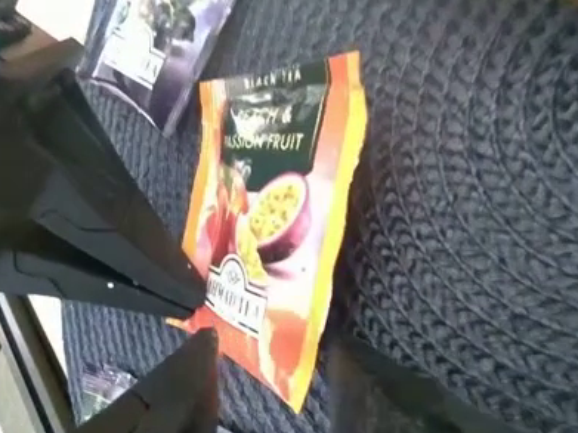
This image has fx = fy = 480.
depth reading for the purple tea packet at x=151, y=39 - 16.2 centimeters
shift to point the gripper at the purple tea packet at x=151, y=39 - left 3.9 centimeters, then up 7.1 centimeters
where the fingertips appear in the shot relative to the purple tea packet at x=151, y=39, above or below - below
